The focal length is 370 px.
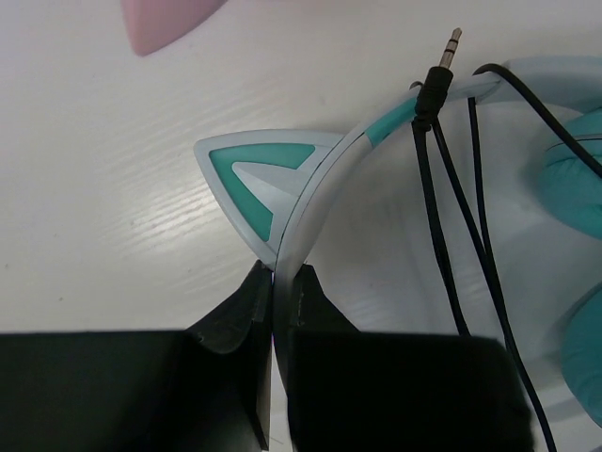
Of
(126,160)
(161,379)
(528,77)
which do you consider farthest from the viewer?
(126,160)

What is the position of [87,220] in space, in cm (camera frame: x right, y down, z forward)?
(-11.2, -0.5, 19.3)

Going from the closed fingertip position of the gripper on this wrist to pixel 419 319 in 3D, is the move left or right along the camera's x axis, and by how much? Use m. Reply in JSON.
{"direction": "right", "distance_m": 0.067}

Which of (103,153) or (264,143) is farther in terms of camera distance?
(103,153)

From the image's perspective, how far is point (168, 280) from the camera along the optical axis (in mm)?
195

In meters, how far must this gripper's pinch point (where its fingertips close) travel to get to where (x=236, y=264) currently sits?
0.049

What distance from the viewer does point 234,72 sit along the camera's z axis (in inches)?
6.90

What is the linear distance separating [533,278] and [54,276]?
0.251 m

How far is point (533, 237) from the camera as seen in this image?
177 millimetres

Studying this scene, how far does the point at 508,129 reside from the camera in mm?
170

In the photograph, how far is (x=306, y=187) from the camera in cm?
12.7

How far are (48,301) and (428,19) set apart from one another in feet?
0.795

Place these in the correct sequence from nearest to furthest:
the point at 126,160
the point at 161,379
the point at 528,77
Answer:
the point at 161,379, the point at 528,77, the point at 126,160

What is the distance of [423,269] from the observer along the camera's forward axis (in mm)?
183

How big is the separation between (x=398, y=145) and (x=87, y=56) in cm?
15.8

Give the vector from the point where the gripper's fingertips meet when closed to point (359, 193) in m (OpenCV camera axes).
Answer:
(0.035, -0.034, 0.030)

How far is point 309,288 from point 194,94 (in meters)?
0.119

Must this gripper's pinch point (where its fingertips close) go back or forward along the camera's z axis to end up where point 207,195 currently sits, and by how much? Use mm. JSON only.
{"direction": "forward", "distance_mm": 37}

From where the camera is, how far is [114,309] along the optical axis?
0.201 metres

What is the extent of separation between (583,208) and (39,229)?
255mm

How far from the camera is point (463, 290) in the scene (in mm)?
184

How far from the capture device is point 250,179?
130 mm

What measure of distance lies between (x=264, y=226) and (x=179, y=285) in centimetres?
8.9

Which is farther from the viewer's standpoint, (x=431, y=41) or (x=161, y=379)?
(x=431, y=41)

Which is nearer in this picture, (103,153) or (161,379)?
(161,379)

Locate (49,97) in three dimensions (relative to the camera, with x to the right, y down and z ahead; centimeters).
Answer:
(-12.7, -6.7, 18.4)

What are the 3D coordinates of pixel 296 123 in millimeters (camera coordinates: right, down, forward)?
(-2, -50, 177)
